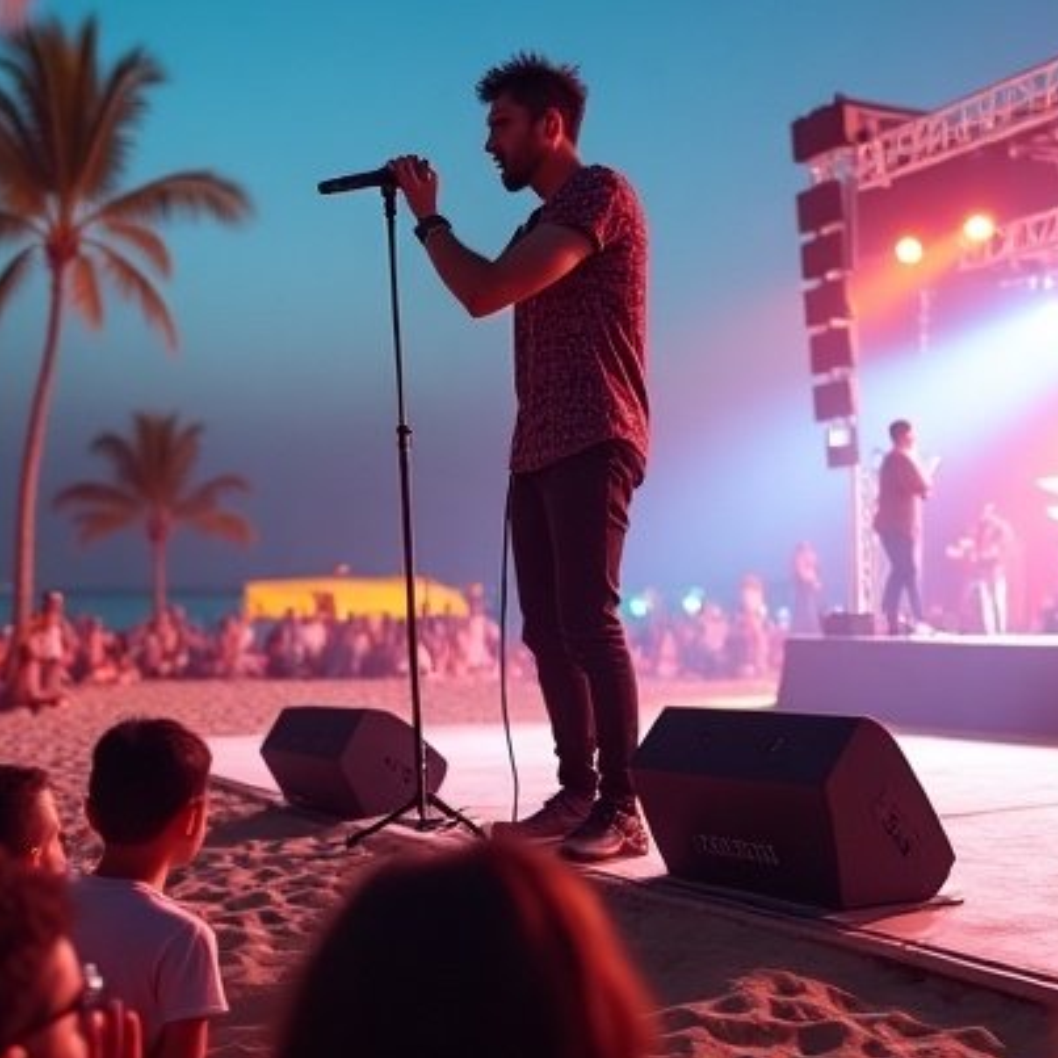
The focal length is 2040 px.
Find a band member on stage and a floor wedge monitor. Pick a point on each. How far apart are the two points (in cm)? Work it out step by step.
Band member on stage: pixel (565, 429), depth ≈ 407.3 cm
Floor wedge monitor: pixel (791, 807), depth ≈ 389.9 cm
Offset across the image ≈ 84.5 cm
Depth offset = 407.3 - 389.9 = 17.4 cm
Straight-line distance = √(offset across the image² + depth offset²) = √(84.5² + 17.4²) = 86.3 cm
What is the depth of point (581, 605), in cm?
409.9
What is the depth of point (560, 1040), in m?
1.535
